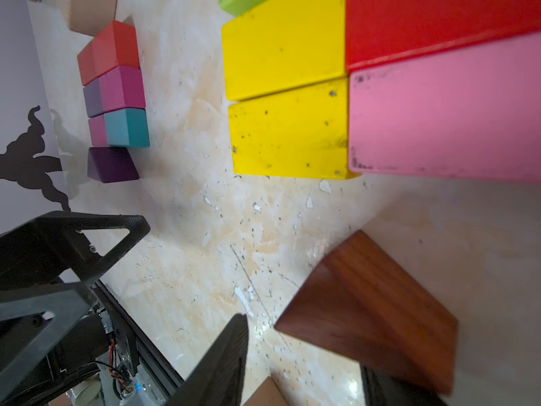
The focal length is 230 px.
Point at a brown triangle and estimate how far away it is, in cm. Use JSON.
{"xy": [361, 310], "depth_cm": 6.4}
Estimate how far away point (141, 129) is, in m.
0.194
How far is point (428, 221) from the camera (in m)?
0.077
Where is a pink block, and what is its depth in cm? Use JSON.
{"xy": [519, 107], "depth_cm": 5.0}
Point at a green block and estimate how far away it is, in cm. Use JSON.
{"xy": [127, 130], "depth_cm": 18.7}
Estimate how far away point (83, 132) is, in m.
0.335
